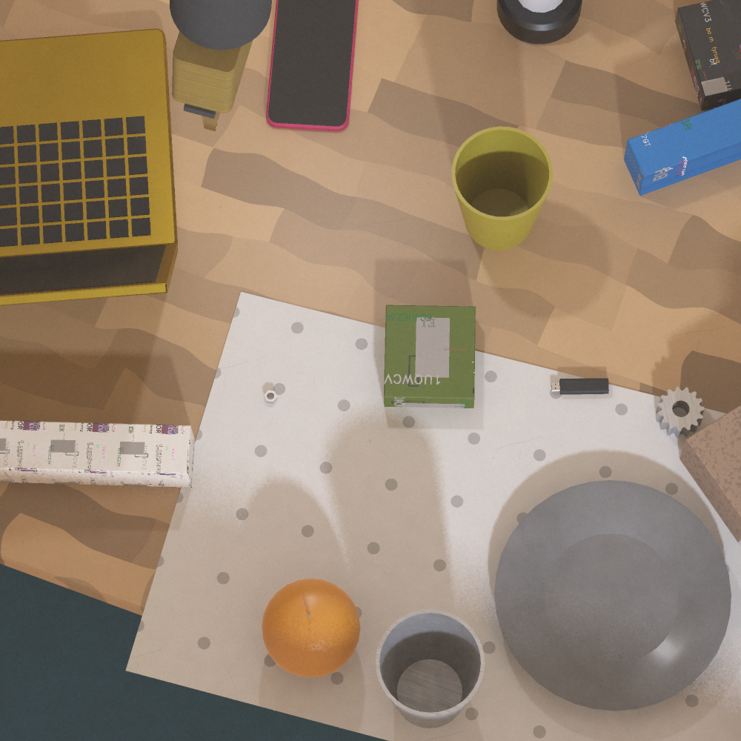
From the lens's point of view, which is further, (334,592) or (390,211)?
(390,211)

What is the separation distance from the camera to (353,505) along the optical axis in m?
2.235

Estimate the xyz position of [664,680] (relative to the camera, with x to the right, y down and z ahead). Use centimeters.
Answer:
(23.7, 25.0, 217.0)

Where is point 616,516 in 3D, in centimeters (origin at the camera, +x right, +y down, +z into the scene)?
(20.2, 12.1, 221.9)

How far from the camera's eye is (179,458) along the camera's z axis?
2.207m

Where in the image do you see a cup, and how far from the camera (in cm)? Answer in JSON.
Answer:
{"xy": [430, 666], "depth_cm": 218.7}

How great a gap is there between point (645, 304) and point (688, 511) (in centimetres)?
19.1

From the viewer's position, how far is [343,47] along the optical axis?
235.9cm

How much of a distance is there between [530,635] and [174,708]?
2.331 feet

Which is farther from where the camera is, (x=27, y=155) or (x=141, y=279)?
(x=27, y=155)

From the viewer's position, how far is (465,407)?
2257 mm

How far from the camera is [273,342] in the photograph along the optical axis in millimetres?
2281

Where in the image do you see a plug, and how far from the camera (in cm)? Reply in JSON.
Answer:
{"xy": [582, 386], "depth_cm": 225.7}

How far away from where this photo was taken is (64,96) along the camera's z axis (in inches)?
92.30

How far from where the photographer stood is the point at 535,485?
7.342 feet

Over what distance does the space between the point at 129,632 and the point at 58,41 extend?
73.0 cm

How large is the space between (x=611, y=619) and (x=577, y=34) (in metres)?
0.527

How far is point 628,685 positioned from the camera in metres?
2.171
